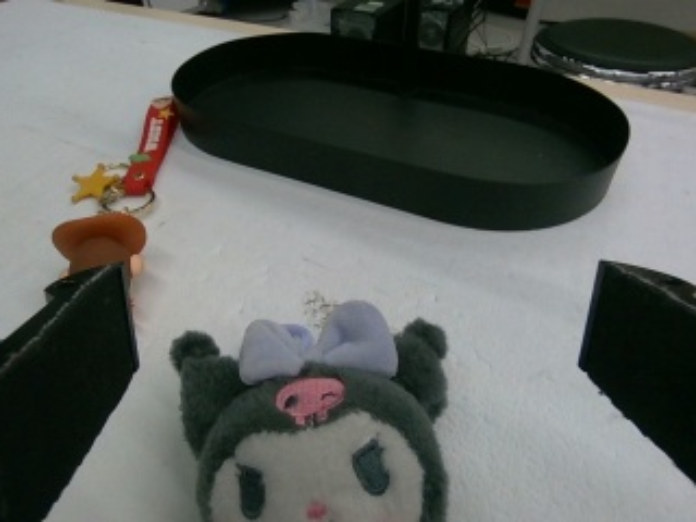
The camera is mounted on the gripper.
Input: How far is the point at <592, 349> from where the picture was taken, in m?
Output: It's 0.092 m away.
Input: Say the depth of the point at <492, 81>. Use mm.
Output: That's 349 mm.
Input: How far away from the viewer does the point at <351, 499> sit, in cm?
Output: Looks like 10.3 cm.
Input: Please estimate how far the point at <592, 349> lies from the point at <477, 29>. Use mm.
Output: Straight line: 2222 mm.
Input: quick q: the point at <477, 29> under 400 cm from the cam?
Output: yes
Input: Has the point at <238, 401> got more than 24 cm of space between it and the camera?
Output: no
